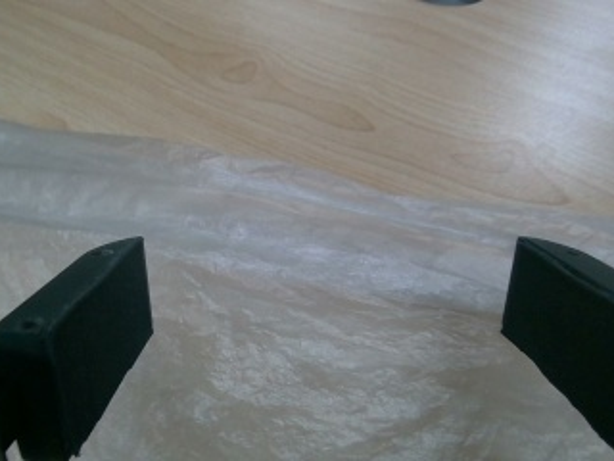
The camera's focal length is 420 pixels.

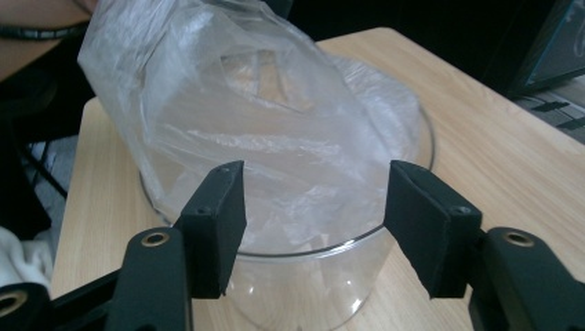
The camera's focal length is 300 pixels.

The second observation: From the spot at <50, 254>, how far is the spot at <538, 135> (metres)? It comes to 0.607m.
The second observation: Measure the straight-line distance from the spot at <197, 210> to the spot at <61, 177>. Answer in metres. Approximately 1.651m.
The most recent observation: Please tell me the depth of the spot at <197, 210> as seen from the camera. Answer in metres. It's 0.070m away.
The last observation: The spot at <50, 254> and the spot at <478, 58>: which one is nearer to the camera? The closer one is the spot at <50, 254>.
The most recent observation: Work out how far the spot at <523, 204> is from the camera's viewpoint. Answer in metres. Its depth is about 0.306m.
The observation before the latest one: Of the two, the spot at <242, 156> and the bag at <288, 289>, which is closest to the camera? Going with the bag at <288, 289>.
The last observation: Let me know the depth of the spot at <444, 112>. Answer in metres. The depth is 0.419m.
